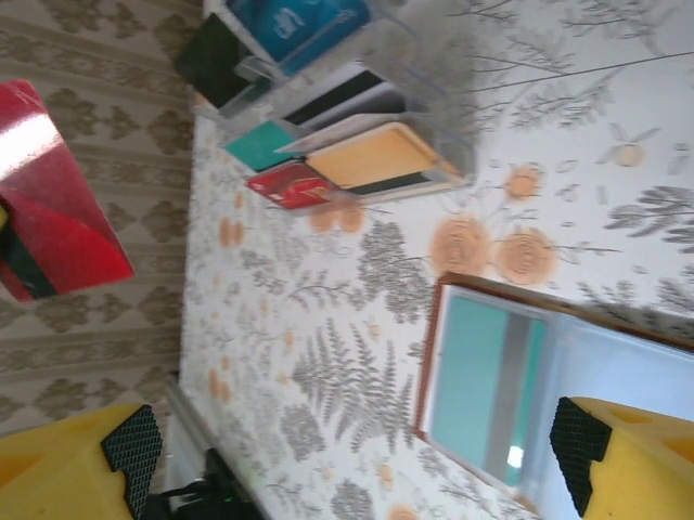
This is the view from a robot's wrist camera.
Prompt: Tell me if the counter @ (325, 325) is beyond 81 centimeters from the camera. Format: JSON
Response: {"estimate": false}

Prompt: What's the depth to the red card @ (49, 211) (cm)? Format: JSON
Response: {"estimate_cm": 16.5}

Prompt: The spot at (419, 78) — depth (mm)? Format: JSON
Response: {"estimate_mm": 216}

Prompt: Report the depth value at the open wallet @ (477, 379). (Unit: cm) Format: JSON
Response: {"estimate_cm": 22.5}

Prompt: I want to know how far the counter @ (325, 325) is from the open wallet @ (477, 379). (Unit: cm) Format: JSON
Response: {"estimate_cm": 15.8}

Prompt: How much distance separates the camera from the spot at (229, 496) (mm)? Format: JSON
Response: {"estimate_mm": 482}

